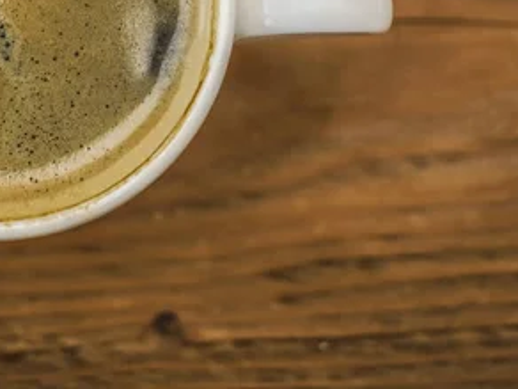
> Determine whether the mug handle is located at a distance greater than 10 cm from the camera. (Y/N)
Y.
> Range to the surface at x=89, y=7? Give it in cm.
29.5 cm.
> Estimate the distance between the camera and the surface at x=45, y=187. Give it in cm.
29.5 cm.
